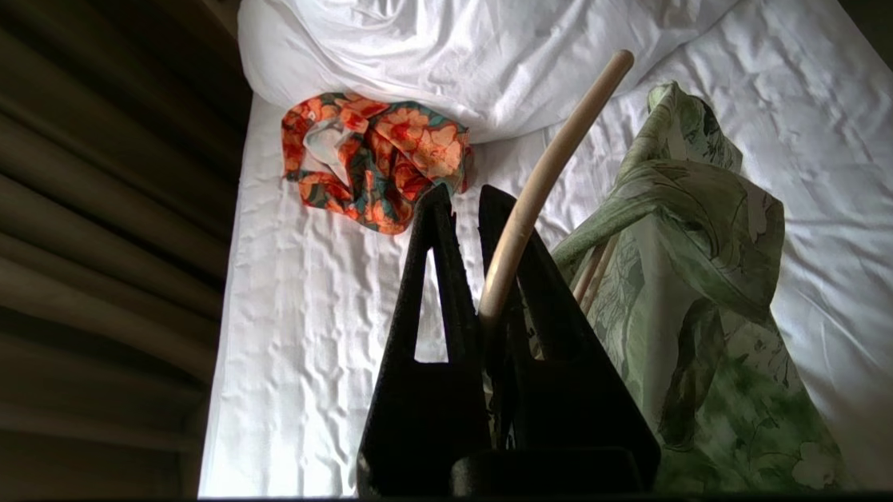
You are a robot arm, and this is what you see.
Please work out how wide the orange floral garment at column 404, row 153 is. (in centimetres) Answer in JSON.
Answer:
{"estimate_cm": 22.6}
